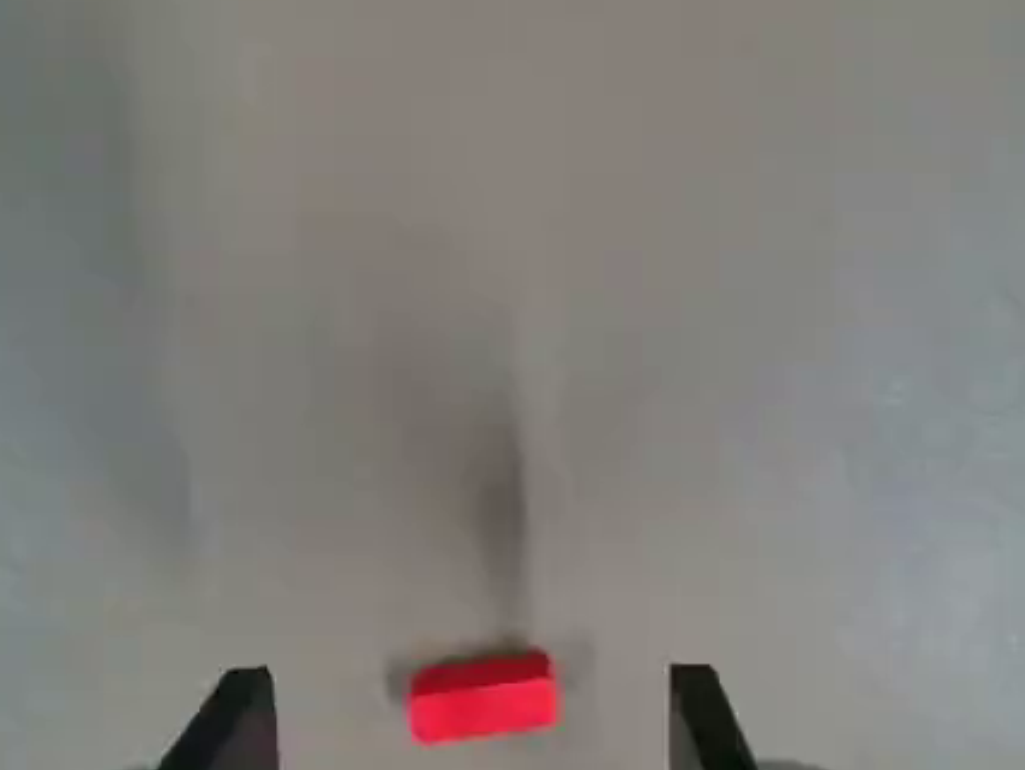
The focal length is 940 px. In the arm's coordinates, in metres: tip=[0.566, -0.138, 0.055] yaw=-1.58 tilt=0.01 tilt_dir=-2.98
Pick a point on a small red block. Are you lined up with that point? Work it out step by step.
Small red block: at (504, 691)
Spot straight below the gripper: (491, 594)
Error right in the image ≈ 0.002 m
Error up in the image ≈ -0.019 m
Image right, in the arm's axes = (cos(yaw), sin(yaw)) = (cos(-1.58), sin(-1.58)) = (-0.009, -1.000)
Image up, in the arm's axes = (-sin(yaw), cos(yaw)) = (1.000, -0.009)
Move = error right × image right + error up × image up = 0.002 × (-0.009, -1.000) + (-0.019) × (1.000, -0.009) = (-0.019, -0.002) m
Target = tip + move = (0.566, -0.138) + (-0.019, -0.002) = (0.547, -0.140) m
Distance to move = √((-0.019)² + (-0.002)²) = 0.019 m
Lined up (within 0.02 m)? 0.019 < 0.02, so yes
